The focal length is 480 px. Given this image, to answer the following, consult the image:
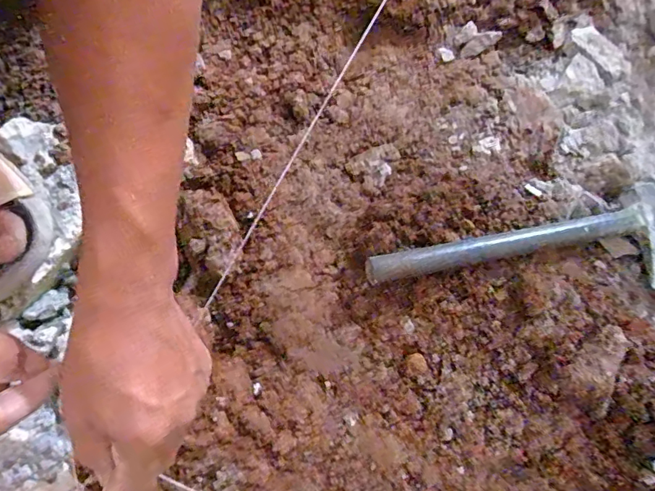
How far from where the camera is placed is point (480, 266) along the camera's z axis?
0.394 metres

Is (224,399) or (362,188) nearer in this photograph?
(224,399)

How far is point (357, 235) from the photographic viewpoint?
41.9 cm

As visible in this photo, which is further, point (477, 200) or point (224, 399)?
point (477, 200)

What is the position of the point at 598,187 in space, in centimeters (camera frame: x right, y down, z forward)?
(24.7, -5.3, 45.1)

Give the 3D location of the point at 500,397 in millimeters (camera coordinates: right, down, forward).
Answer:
(131, 116, 374)

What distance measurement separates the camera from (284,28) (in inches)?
19.65

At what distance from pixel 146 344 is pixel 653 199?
0.437 metres

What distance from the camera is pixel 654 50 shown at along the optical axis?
50.8cm

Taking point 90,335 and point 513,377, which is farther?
point 513,377

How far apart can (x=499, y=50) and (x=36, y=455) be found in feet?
1.833

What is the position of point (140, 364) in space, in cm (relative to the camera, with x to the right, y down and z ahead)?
(-9.7, 6.2, 24.6)

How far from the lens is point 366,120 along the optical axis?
1.552ft

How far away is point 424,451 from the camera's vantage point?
0.364 metres

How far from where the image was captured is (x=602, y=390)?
37.0 cm

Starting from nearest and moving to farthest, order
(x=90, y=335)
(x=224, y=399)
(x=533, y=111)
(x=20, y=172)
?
(x=90, y=335) → (x=224, y=399) → (x=20, y=172) → (x=533, y=111)

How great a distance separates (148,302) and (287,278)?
164 millimetres

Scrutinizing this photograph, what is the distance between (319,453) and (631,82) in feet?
1.507

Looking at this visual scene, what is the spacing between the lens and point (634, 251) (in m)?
0.427

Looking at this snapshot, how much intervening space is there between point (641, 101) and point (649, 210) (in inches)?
5.07

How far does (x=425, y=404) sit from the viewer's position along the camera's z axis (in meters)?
0.371

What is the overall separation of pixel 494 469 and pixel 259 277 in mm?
233

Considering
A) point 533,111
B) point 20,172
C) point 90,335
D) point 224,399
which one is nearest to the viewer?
point 90,335
